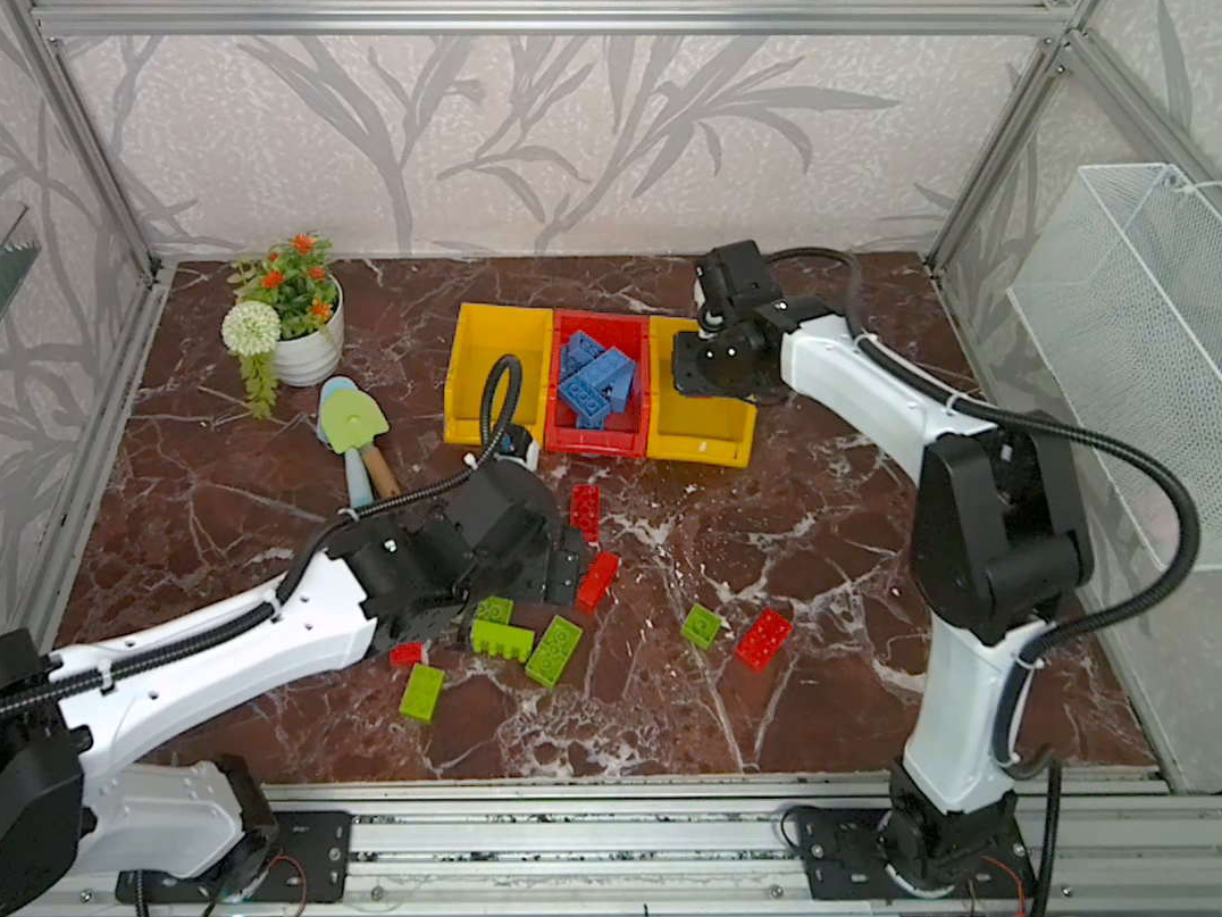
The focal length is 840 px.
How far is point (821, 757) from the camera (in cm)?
81.0
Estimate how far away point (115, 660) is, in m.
0.450
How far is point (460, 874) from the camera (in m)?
0.745
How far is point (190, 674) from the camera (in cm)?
45.9
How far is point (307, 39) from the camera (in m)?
1.001
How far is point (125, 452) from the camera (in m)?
1.028
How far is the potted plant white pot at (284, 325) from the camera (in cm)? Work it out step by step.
Edges: (225, 346), (343, 304)
Actual size: about 14.8 cm
Size in the image = sqrt((343 - 225)^2 + (346 - 304)^2) = 125 px
Distance = focal length * actual size / size in the image = 840 * 14.8 / 125 = 99.5 cm
